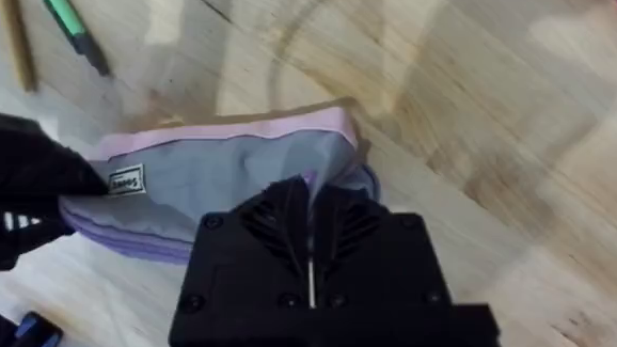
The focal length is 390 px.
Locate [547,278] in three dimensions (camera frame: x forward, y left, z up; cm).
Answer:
(30.4, -18.5, -8.1)

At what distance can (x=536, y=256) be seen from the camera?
0.978 ft

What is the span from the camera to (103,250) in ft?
1.267

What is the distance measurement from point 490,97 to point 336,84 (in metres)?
0.102

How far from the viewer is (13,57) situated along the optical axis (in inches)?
11.96

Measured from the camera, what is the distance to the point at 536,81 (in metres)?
0.245

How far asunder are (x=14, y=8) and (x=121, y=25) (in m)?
0.088

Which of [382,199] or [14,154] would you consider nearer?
[14,154]

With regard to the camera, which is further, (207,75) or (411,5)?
(207,75)

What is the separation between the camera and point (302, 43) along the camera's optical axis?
26.3 cm

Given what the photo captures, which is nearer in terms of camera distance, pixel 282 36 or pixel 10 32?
pixel 282 36

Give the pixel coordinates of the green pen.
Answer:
(69,19)

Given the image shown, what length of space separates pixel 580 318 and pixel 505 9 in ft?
0.821

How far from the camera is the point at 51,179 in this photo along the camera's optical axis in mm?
236

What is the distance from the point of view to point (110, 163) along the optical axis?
278 mm

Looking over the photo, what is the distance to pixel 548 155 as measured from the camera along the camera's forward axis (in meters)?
0.264

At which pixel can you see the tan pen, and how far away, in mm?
(11, 30), 296 mm

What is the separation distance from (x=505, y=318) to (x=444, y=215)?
0.112 m

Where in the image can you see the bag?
(219,174)

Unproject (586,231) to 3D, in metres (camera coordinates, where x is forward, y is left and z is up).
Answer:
(0.282, -0.200, -0.042)
